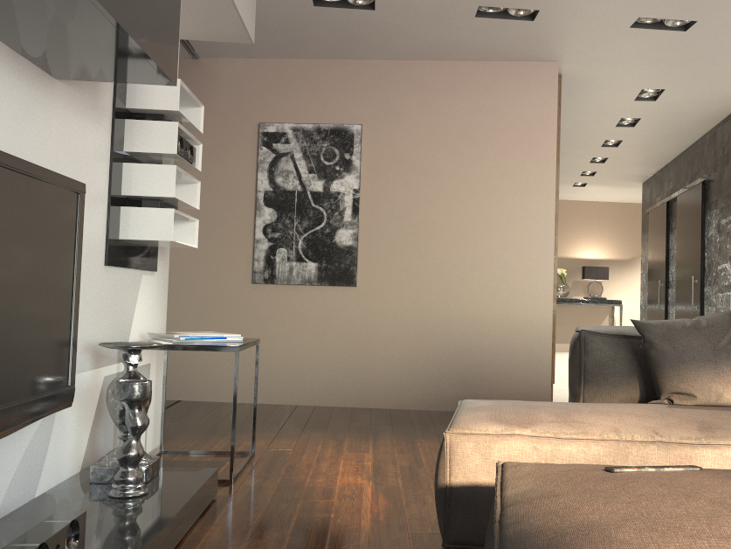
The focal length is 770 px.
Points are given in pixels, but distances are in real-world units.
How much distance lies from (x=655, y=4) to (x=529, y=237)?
177 centimetres

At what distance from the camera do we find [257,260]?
18.5 ft

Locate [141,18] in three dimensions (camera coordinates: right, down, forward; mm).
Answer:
(-618, -711, 2207)

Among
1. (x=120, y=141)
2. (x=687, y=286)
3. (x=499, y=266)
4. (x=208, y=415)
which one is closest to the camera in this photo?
(x=120, y=141)

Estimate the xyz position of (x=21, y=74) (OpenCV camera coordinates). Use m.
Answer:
(-1.00, -0.59, 2.38)

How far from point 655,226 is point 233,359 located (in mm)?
5937

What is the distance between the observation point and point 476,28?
188 inches

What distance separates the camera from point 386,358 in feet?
18.0

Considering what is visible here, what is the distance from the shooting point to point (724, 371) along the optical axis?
268 cm

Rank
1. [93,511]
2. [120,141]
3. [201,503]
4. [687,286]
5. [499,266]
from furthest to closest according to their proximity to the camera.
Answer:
[687,286] → [499,266] → [120,141] → [201,503] → [93,511]

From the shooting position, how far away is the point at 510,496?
1.54 m

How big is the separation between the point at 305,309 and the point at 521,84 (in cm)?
224

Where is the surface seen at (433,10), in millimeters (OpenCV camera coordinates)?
(409, -1572, 4547)

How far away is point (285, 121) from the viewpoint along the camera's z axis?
18.6 ft

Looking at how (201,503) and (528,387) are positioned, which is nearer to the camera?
(201,503)

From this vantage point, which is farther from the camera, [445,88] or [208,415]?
[445,88]

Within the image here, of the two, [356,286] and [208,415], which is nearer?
[208,415]

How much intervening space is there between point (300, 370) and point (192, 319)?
0.87m

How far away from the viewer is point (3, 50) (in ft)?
7.44

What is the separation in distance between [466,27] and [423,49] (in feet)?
1.76

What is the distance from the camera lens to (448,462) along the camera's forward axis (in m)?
2.35

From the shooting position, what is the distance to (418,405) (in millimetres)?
5429

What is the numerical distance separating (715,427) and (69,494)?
2085 millimetres
